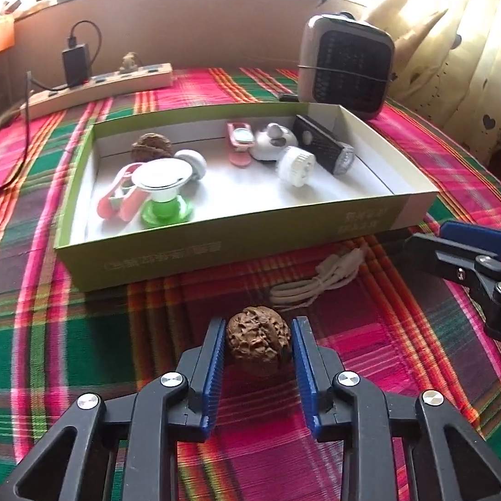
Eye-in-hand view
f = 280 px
Is the breadth of the walnut smaller than 1 cm? Write 1 for yes and 0 for no. 0
Distance of the walnut from the lens in centimeters? Reply in plain English. About 10.5 cm from the camera.
Looking at this photo, what's the depth of the green box in centimeters? Reply in plain English. It's about 13.7 cm away.
